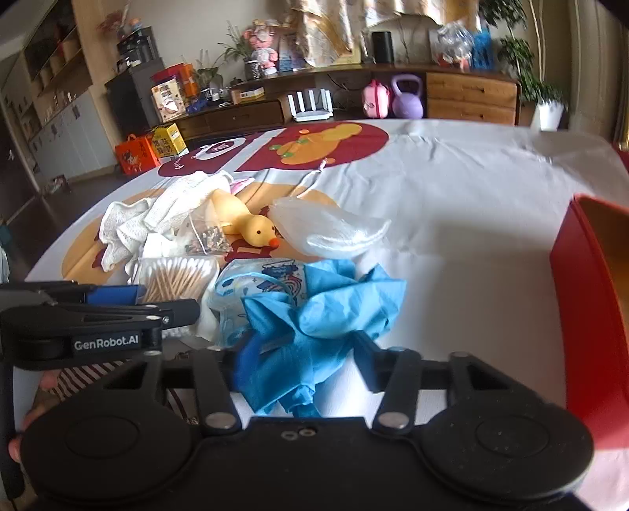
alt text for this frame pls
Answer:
A robot gripper faces a pile of small items, including a yellow toy and crumpled blue material, on a covered table in a living space.
How much more distant than point (458, 250) is point (166, 201)? (in millimeters) Leave out the unit.
Answer:
66
What's the camera's distance to point (441, 352)? (in millimeters) Leave out the unit.
Answer:
163
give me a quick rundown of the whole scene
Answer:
A black gripper is in the foreground over a table with a light cover that has red and tan printed patches. On the table there's a pile with white cloth, a pack of cotton swabs, a yellow duck-like toy, clear plastic and crumpled blue material, plus a red box at the right. Behind it are a long wooden cabinet with assorted items on top, some plants, and shelving off to the left.
Compare the depth of point (370, 76) and the point near (326, 307); which is closer to the camera?
Answer:
point near (326, 307)
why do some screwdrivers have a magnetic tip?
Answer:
It holds steel screws on the tip so they're easier to place and less likely to drop.
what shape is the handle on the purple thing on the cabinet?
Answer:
A rounded closed loop
